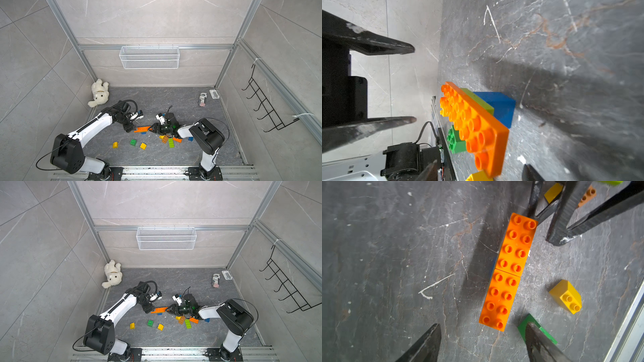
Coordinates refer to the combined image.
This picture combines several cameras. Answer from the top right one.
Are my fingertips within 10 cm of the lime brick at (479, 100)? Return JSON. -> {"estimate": true}
